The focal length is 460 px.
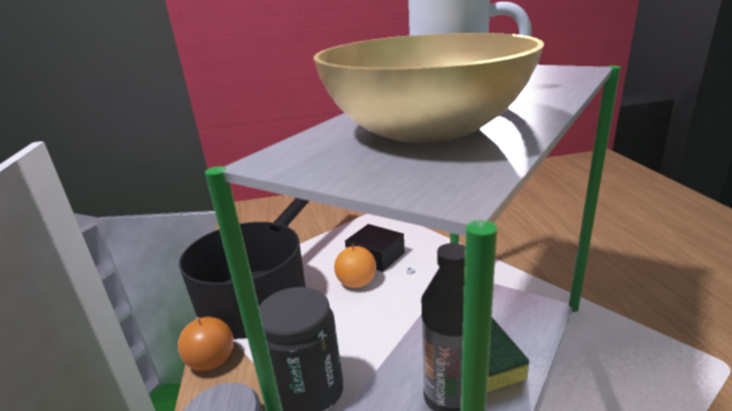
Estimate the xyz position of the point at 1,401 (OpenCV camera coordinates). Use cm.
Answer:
(-55.6, 29.9, 70.2)

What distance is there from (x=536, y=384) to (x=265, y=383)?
12.41 inches

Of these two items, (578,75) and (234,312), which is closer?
(578,75)

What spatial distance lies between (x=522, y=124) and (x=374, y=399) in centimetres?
34.6

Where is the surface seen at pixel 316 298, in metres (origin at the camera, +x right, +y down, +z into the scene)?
(-0.054, 0.102, 0.498)

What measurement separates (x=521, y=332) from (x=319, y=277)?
32.4 centimetres

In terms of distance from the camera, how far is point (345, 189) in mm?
257

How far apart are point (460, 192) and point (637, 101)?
1534mm

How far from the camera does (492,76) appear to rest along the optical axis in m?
0.263

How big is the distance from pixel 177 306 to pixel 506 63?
5.122 feet

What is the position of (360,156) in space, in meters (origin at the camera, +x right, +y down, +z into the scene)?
(-0.004, -0.032, 0.304)

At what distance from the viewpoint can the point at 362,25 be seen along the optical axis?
94.3 cm

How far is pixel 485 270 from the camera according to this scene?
21.0cm

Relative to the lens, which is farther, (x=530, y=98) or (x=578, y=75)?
(x=578, y=75)

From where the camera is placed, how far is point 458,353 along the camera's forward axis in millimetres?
445

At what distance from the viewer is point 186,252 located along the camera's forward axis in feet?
2.214

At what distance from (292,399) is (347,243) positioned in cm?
32.4

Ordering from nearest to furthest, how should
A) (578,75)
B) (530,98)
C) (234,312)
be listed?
(530,98) < (578,75) < (234,312)

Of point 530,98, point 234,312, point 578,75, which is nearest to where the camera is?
point 530,98

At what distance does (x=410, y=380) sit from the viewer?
53.6cm

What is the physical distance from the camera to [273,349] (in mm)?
461

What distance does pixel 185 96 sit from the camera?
2.652m
